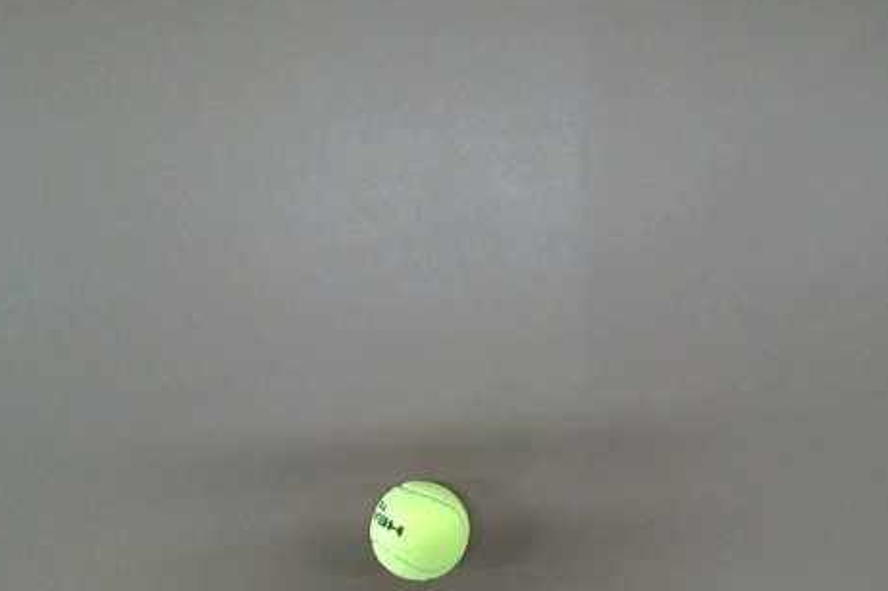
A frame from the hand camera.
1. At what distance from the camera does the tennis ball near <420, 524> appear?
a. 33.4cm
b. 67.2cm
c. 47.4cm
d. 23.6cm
c
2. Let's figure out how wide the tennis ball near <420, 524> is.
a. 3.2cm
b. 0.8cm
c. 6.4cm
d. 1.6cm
c
